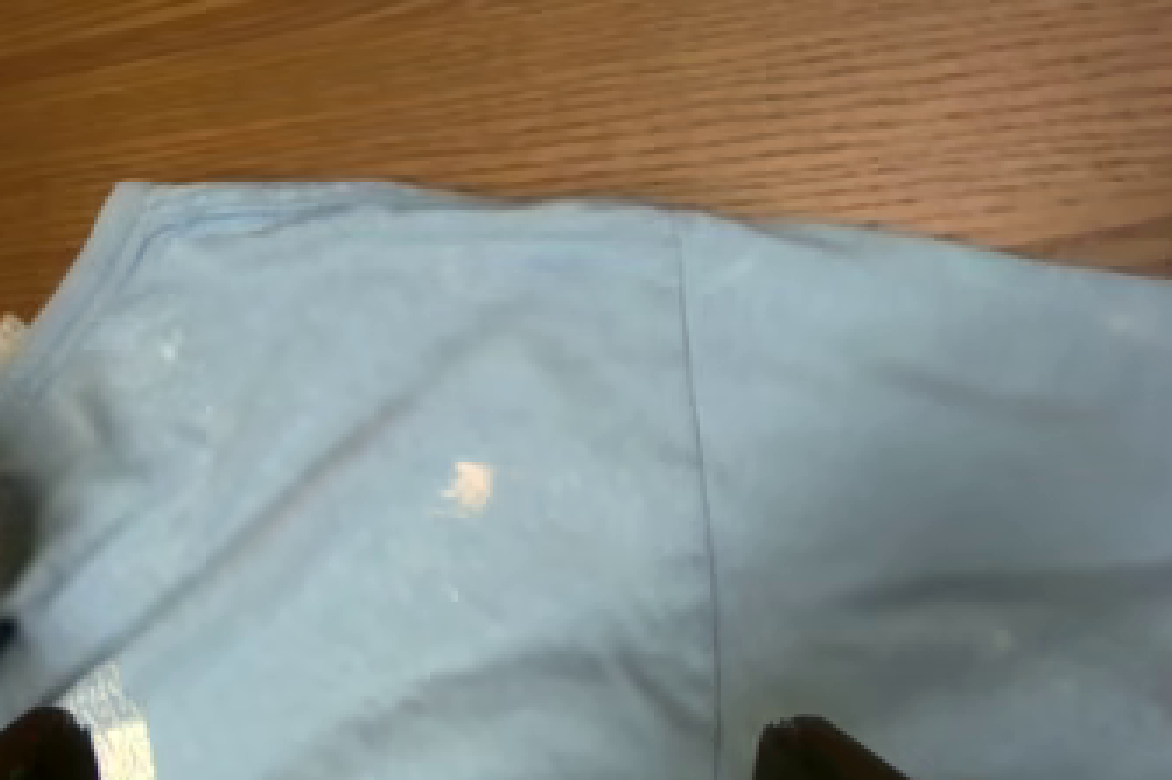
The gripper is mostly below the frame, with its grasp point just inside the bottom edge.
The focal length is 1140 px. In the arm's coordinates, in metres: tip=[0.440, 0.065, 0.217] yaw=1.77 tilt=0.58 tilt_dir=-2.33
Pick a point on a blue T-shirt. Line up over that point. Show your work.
Blue T-shirt: at (456, 498)
Going straight down, the gripper lands at: (715, 517)
Gap right in the picture ≈ -0.074 m
Gap up in the picture ≈ 0.003 m
Picture right, in the arm's axes = (cos(yaw), sin(yaw)) = (cos(1.77), sin(1.77)) = (-0.198, 0.980)
Picture up, in the arm's axes = (-sin(yaw), cos(yaw)) = (-0.980, -0.198)
Move = gap right * picture right + gap up * picture up = -0.074 * (-0.198, 0.980) + 0.003 * (-0.980, -0.198) = (0.012, -0.073) m
Target = tip + move = (0.440, 0.065) + (0.012, -0.073) = (0.452, -0.008) m
Distance to move = sqrt(0.012^2 + (-0.073)^2) = 0.074 m
Lined up before the move (within 0.02 m)? 0.074 >= 0.02, so no
